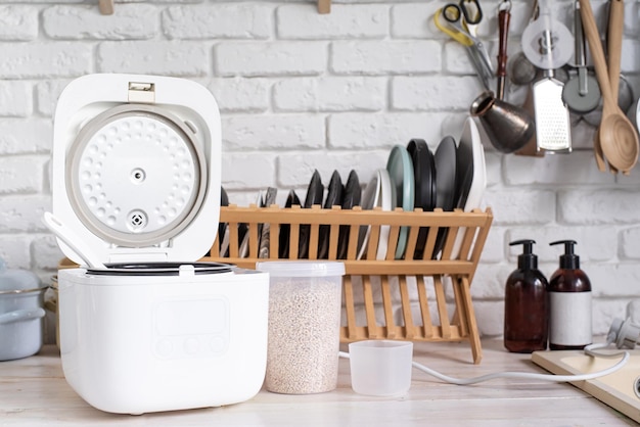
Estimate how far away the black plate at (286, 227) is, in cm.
203.7
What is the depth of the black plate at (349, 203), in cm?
205.0
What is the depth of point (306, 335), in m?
1.791
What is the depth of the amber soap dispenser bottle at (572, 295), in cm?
205.7
